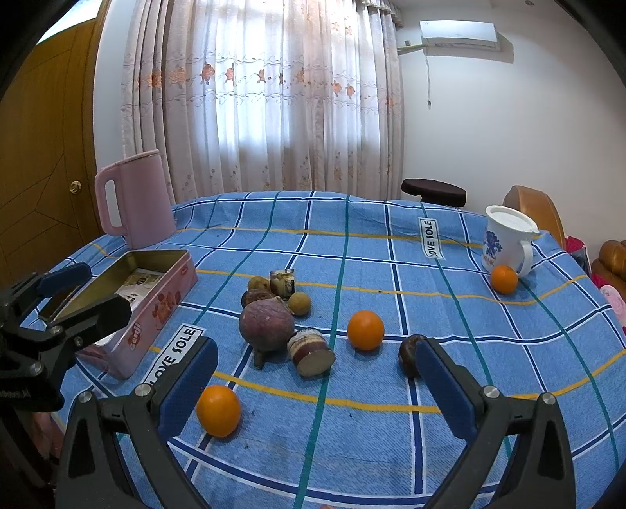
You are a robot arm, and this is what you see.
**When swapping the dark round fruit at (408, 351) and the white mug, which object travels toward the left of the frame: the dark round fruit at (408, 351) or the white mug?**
the white mug

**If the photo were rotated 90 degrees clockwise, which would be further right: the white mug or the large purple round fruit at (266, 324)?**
the white mug

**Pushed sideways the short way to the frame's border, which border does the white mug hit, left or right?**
right

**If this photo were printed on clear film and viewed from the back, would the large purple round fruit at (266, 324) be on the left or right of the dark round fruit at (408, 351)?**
right

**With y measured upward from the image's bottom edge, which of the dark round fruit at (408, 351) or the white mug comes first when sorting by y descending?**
the white mug

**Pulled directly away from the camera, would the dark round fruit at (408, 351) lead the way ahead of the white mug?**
no

